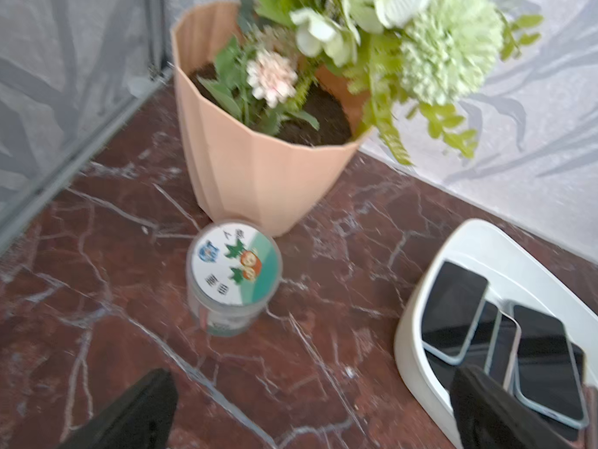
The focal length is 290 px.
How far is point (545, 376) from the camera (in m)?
0.375
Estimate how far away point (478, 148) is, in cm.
54.6
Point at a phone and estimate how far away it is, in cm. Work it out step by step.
Location: (546, 383)
Edges: (529, 308), (554, 419)
Size in the image = √((554 - 529)² + (419 - 308)²) = 114 px
True size ≈ 14.7 cm
Depth = focal length · true size / size in the image = 290 · 14.7 / 114 = 37.4 cm
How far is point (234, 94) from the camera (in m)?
0.257
